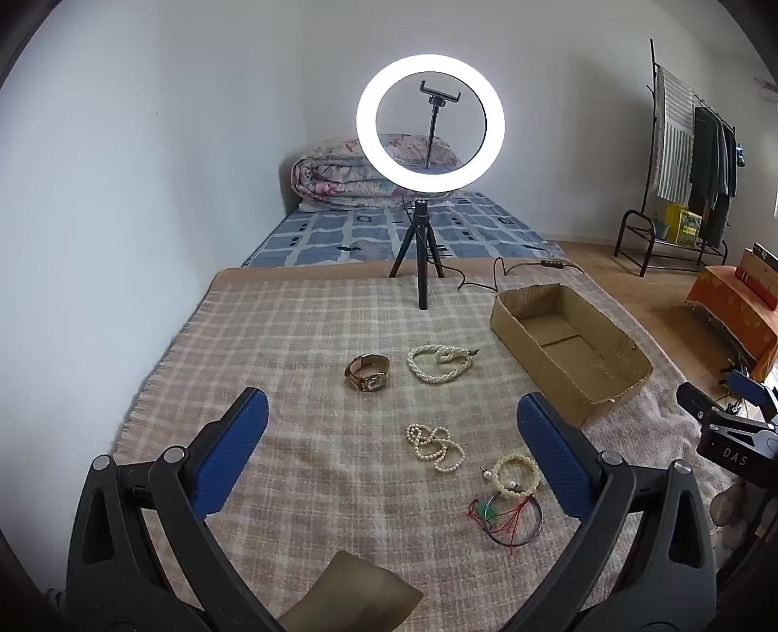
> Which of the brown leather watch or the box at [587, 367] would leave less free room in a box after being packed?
The box.
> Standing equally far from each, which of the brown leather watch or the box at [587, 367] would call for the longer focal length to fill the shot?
The brown leather watch.
